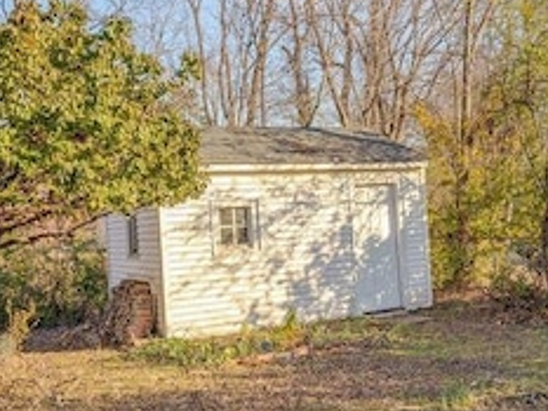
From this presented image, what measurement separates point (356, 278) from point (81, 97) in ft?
20.1

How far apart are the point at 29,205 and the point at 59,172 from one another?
0.58 m

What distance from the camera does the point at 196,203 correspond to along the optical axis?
1068 cm

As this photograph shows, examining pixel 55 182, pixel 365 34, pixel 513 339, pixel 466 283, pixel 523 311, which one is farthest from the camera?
pixel 365 34

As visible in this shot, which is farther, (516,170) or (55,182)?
(516,170)

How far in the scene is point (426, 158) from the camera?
1220 cm

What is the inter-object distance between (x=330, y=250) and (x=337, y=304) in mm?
769

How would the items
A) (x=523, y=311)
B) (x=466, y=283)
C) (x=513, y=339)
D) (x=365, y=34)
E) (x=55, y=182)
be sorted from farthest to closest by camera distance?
1. (x=365, y=34)
2. (x=466, y=283)
3. (x=523, y=311)
4. (x=513, y=339)
5. (x=55, y=182)

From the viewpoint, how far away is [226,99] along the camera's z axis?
19890 millimetres

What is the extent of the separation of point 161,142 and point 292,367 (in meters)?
2.60

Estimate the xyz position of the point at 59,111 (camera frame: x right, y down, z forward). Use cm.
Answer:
(-150, -68, 618)

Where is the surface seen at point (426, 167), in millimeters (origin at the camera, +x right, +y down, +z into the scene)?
(2397, -589, 12433)

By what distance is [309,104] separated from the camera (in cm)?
1842

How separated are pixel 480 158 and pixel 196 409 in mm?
7103

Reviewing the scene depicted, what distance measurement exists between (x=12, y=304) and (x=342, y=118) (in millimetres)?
8251

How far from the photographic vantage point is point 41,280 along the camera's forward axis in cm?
1252

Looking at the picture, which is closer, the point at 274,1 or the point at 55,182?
the point at 55,182

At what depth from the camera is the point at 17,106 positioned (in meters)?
6.10

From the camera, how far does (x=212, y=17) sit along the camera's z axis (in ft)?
64.7

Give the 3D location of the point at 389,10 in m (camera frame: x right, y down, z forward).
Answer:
(2.43, -4.08, 16.74)

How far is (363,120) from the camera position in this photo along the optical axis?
17237mm

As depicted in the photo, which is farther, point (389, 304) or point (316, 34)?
point (316, 34)

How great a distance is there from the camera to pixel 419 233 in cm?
1200
